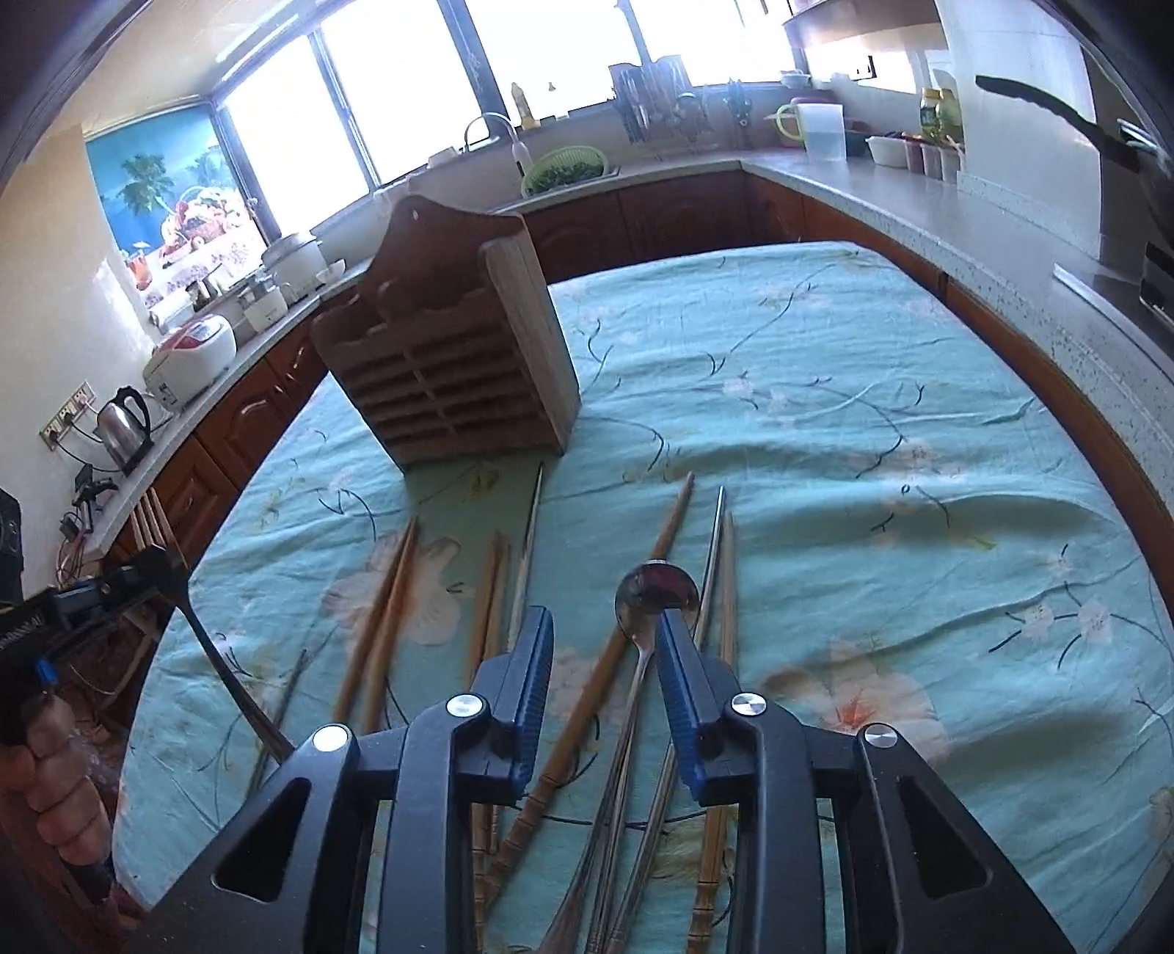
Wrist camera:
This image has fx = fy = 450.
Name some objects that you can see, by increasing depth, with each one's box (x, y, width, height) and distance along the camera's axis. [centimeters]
1. wooden chopstick: [686, 511, 51, 443], 12.3 cm
2. wooden chopstick: [360, 517, 59, 217], 22.0 cm
3. brown wooden utensil holder: [311, 196, 269, 271], 24.0 cm
4. green plastic basket: [522, 146, 86, 51], 121.4 cm
5. white rice cooker: [261, 231, 66, 74], 134.9 cm

